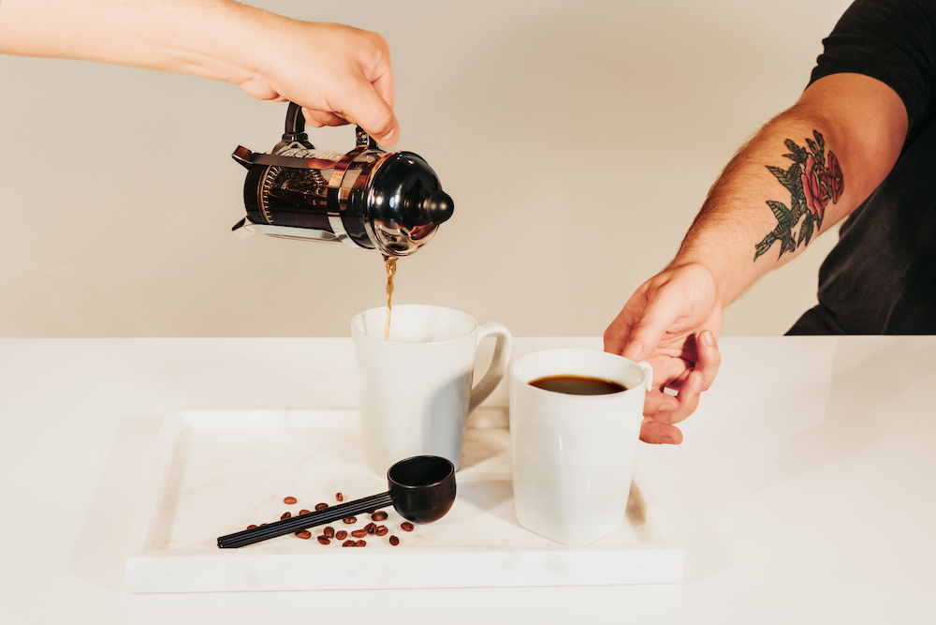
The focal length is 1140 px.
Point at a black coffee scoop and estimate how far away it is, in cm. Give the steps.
Location: (403, 493)
Opposite edges: (218, 545), (454, 478)
Size in pixels = √((454 - 218)² + (545 - 478)²) = 245 px
Real size ≈ 15.4 cm
Depth = focal length × real size / size in pixels = 1140 × 15.4 / 245 = 71.7 cm
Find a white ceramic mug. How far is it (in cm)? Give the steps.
Location: (574, 443)
Opposite edges: (564, 543), (583, 349)
Size in pixels = √((583 - 564)² + (543 - 349)²) = 195 px
Real size ≈ 11.9 cm
Depth = focal length × real size / size in pixels = 1140 × 11.9 / 195 = 69.6 cm
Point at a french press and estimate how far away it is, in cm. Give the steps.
Location: (342, 194)
Opposite edges: (246, 179), (454, 209)
Size in pixels = √((454 - 246)² + (209 - 179)²) = 210 px
Real size ≈ 14.5 cm
Depth = focal length × real size / size in pixels = 1140 × 14.5 / 210 = 78.7 cm
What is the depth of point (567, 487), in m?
0.695
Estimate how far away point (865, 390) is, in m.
0.941
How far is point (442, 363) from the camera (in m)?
0.756
